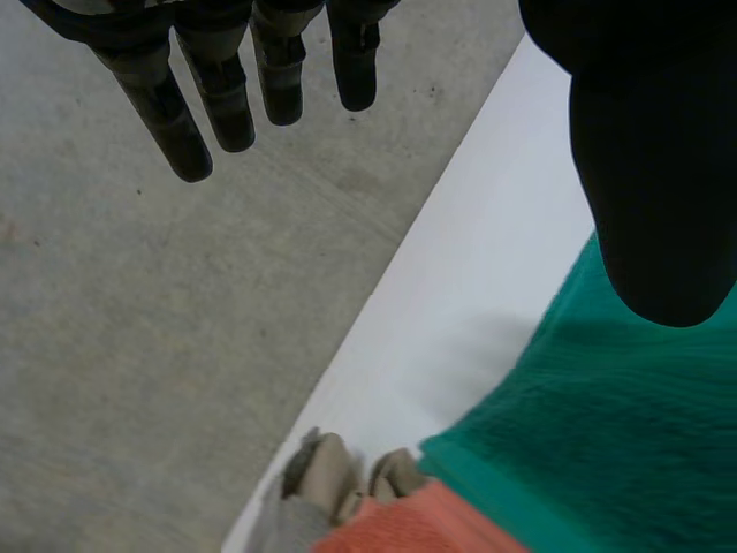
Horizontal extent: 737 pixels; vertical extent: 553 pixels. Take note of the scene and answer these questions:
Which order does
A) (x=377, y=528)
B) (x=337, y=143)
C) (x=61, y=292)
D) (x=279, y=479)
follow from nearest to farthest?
(x=377, y=528), (x=279, y=479), (x=61, y=292), (x=337, y=143)

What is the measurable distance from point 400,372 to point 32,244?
0.437 meters

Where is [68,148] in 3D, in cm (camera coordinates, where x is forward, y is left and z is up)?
(51.4, 34.5, 15.2)

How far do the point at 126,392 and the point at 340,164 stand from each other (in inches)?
15.62

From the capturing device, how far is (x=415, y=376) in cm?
40.4

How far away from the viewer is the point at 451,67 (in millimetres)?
664

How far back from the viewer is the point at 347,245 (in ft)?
2.055

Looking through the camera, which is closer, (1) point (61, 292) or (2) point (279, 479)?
(2) point (279, 479)

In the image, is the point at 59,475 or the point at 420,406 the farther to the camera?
the point at 59,475

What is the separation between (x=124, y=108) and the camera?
530mm

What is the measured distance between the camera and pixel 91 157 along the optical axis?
0.522 metres

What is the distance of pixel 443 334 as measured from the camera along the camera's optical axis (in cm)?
40.2

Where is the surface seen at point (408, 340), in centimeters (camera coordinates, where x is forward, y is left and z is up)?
(45.5, -3.9, -6.0)

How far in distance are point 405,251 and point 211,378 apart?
0.302 m

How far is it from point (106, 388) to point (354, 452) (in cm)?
32.4

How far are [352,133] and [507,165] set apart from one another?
235 mm

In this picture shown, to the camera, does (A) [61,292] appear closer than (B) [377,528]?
No

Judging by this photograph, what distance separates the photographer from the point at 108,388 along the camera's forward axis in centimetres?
54.0

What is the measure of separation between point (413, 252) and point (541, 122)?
21.0 centimetres

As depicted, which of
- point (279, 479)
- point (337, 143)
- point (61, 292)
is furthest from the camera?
point (337, 143)

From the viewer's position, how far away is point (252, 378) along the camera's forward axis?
594mm

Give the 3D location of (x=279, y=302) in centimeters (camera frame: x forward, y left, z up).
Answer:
(60.0, 12.0, -2.9)

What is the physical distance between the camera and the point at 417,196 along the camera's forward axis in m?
0.656
